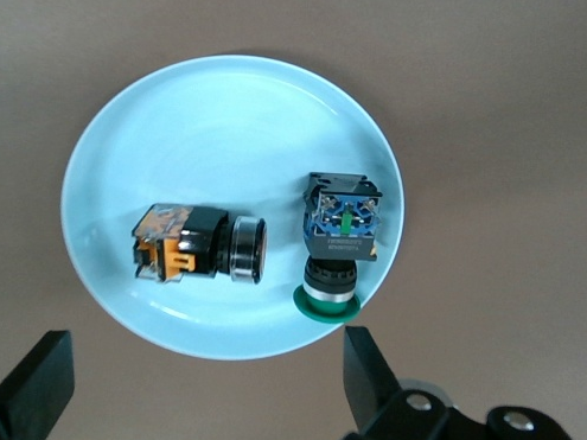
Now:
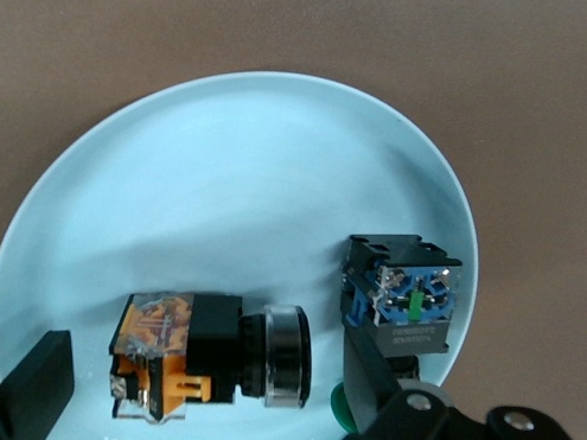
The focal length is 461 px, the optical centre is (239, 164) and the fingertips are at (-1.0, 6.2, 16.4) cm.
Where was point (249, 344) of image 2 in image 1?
[222, 238]
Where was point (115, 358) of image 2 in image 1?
[137, 240]
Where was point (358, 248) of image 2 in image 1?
[311, 181]
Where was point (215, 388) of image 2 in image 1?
[197, 263]
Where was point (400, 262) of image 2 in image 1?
[333, 191]
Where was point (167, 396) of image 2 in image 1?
[168, 266]
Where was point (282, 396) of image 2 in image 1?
[241, 274]
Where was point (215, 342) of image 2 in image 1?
[198, 234]
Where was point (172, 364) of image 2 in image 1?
[170, 245]
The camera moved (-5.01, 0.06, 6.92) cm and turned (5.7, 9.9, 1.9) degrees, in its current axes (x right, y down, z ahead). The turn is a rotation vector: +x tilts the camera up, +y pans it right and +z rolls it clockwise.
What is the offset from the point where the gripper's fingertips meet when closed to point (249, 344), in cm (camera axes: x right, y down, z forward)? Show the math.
Match in image 1: (222, 238)
Lens distortion: small
Corrected for the turn = (222, 238) rotated by (-5.7, -9.9, -1.9) degrees = (143, 290)
Disparity in x = 143 - 249 = -106 px
Pixels from centre = 143 - 239 = -96 px
Depth = (focal length * move right - pixels from centre * move ahead) / disparity = (461 * (-5.01) - (-96) * 6.92) / (-106) = (-2309.61 - (-664.32)) / (-106) = -1645.29 / (-106) = 15.5 cm
Right of the camera = (x - centre x) * depth / focal length = (249 - 239) * 15.5 / 461 = 0.3 cm
Down from the camera = (y - centre y) * depth / focal length = (344 - 164) * 15.5 / 461 = 6.1 cm
Offset = (right, down, depth) - fingertips = (0.3, 6.1, 15.5) - (-1.0, 6.2, 16.4) = (1.3, -0.1, -0.9) cm
Is that point where the fingertips would close? yes
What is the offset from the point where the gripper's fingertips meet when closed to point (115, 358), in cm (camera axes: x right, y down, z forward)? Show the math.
Match in image 1: (137, 240)
Lens distortion: small
Corrected for the turn = (137, 240) rotated by (-5.7, -9.9, -1.9) degrees = (49, 299)
Disparity in x = 49 - 115 = -66 px
Pixels from centre = 49 - 239 = -190 px
Depth = (focal length * move right - pixels from centre * move ahead) / disparity = (461 * (-5.01) - (-190) * 6.92) / (-66) = (-2309.61 - (-1314.8)) / (-66) = -994.81 / (-66) = 15.1 cm
Right of the camera = (x - centre x) * depth / focal length = (115 - 239) * 15.1 / 461 = -4.1 cm
Down from the camera = (y - centre y) * depth / focal length = (358 - 164) * 15.1 / 461 = 6.4 cm
Offset = (right, down, depth) - fingertips = (-4.1, 6.4, 15.1) - (-1.0, 6.2, 16.4) = (-3.1, 0.2, -1.3) cm
Is that point where the fingertips would close? maybe
